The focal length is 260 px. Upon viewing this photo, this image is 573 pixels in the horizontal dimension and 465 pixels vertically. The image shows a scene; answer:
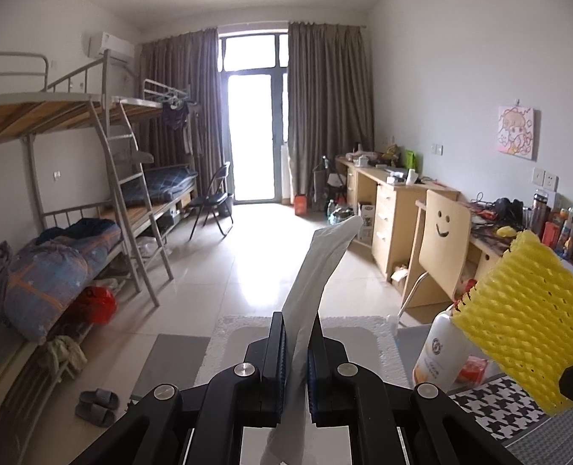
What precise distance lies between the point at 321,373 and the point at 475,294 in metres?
0.093

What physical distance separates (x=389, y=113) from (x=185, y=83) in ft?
9.064

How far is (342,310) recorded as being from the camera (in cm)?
165.8

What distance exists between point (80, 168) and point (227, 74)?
7.708ft

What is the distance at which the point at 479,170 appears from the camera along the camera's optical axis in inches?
55.03

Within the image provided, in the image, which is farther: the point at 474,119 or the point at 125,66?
the point at 125,66

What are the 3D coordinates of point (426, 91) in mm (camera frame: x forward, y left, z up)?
(1916, -1274, 1337)

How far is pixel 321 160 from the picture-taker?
3321 mm

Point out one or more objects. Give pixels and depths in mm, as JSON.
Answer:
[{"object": "white foam sheet", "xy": [317, 270], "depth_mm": 106}]

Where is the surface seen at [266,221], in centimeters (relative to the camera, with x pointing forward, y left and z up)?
(320.4, 24.9, 13.0)

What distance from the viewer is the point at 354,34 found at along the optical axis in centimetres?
290.2

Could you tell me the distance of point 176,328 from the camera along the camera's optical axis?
1476mm

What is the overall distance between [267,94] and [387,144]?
5.941ft

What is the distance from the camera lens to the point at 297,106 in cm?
331.3

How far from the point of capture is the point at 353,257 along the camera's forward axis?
7.649 ft

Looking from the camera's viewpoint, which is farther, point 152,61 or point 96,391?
point 152,61

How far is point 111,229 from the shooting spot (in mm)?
1497

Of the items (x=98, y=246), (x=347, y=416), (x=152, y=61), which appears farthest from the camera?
(x=152, y=61)
